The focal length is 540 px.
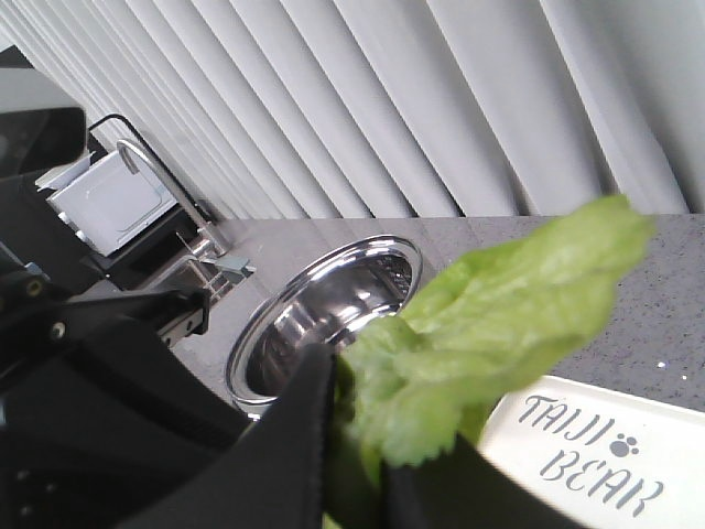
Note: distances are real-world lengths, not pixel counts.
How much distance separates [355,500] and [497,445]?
430 mm

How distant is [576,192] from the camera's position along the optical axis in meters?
0.678

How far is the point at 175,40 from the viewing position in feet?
3.580

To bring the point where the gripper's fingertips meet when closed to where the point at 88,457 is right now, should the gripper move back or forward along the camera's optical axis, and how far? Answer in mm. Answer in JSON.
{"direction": "forward", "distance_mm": 36}

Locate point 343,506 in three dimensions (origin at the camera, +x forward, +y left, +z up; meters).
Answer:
(0.082, 0.001, -0.038)

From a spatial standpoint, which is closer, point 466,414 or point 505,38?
point 466,414

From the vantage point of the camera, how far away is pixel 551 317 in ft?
0.293

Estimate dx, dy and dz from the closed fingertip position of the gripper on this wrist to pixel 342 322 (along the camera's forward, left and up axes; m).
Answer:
(0.530, 0.013, -0.059)

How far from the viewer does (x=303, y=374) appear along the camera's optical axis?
0.101 meters

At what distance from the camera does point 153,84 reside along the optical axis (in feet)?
4.256

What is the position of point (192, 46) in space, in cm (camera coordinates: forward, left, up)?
(104.3, 30.5, 38.2)

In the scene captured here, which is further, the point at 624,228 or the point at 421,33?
the point at 421,33

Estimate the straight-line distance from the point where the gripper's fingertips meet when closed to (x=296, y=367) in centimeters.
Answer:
1.6

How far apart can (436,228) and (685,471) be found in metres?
0.559

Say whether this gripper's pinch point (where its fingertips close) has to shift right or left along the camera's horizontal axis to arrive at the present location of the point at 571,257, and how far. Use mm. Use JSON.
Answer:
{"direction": "right", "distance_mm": 38}

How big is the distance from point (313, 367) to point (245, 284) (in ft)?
3.605

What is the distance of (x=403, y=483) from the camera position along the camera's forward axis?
0.071 metres

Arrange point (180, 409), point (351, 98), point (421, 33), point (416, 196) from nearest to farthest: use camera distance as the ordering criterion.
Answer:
1. point (180, 409)
2. point (421, 33)
3. point (351, 98)
4. point (416, 196)

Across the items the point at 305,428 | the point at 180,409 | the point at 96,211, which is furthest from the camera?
the point at 96,211

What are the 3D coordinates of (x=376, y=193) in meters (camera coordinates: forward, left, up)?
(1.029, -0.044, 0.103)

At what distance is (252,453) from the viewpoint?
0.076 m

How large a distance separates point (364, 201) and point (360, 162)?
11.3 centimetres

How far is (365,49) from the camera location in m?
0.740

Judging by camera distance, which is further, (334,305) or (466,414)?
(334,305)

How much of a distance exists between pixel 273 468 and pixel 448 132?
2.391ft

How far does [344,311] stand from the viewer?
65.7 cm

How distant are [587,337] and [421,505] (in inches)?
1.56
